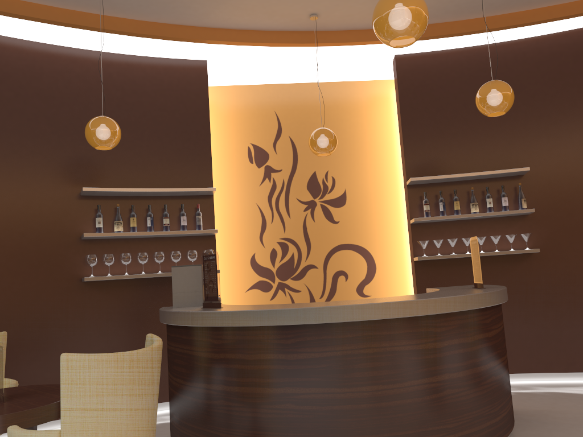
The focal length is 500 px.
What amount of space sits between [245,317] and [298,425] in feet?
2.35

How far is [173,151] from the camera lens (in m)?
5.52

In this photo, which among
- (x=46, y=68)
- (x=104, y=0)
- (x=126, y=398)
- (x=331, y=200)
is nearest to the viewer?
(x=126, y=398)

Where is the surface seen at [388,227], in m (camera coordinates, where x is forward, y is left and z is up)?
(6.47, -1.24, -0.11)

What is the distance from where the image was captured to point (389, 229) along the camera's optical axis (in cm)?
647

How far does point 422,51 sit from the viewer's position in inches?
239

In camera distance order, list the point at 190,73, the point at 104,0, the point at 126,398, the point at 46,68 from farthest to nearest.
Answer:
the point at 190,73, the point at 46,68, the point at 104,0, the point at 126,398

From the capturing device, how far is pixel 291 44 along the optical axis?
562 cm

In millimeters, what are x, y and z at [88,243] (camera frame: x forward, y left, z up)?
(5065, 2036, -248)

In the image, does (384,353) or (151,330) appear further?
(151,330)

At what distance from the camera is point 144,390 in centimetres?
249

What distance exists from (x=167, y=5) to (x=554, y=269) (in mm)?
4847

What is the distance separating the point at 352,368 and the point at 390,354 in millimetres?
250

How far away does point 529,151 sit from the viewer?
18.4ft

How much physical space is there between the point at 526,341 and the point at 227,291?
3437 mm

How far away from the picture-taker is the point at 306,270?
20.8 ft

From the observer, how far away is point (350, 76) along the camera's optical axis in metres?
6.71

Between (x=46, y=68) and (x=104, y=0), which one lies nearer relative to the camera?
(x=104, y=0)

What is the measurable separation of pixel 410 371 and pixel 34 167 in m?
3.98

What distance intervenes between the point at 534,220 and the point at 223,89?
4053 millimetres

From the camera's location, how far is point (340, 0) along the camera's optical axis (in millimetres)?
5062

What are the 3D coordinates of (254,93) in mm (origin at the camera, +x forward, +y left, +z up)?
(6557, 477, 1630)
